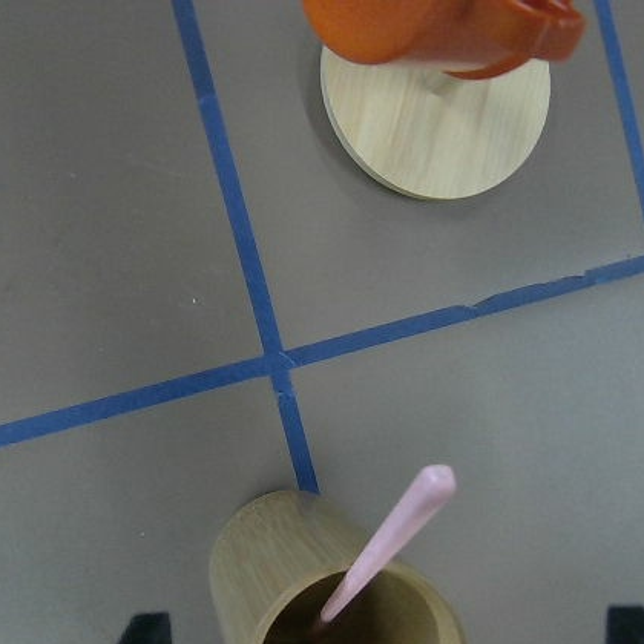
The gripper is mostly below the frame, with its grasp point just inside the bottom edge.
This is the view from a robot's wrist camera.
[request] Depth of the round wooden stand at column 439, row 137 from the viewer? No need to be exact. Write numbers in words.
[reply] Thirty-seven centimetres
[request] What offset, measured in the gripper's frame, separates the fingertips from the pink chopstick at column 388, row 554? No need to be exact. Write numbers in words.
[reply] Zero centimetres to the right; zero centimetres up; five centimetres forward
[request] which way to nudge the arm for the round wooden stand at column 439, row 137, left or right
[reply] Right
